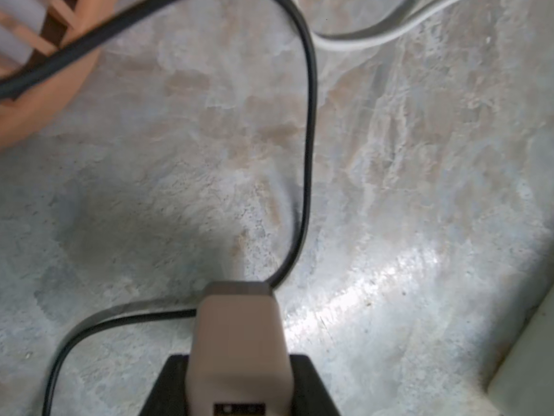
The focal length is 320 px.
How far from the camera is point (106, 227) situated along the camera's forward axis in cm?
11.3

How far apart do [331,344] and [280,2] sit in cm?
13.2

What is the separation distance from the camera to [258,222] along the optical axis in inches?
5.07

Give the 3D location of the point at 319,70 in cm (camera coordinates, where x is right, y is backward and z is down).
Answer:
(1.6, -12.3, -5.0)

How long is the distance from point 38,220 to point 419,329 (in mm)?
166

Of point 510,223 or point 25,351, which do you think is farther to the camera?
point 510,223

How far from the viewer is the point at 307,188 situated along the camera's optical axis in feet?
0.430

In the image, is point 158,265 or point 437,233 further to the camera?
point 437,233

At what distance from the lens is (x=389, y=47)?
5.10 inches

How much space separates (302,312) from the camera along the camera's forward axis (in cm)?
14.3

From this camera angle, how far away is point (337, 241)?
0.141 metres

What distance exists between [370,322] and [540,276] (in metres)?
0.092

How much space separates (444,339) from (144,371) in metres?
0.138

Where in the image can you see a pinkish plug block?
(240,344)

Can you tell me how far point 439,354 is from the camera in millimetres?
170

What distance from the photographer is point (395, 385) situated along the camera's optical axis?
166 mm

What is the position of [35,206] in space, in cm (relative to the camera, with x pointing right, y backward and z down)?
(-8.4, -10.4, 0.0)
